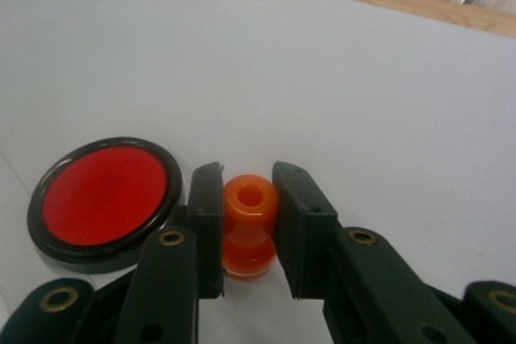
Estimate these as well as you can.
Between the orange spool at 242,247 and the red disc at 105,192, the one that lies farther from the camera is the red disc.
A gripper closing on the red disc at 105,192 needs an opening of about 0.05 m.
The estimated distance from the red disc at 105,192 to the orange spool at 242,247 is 0.08 m.
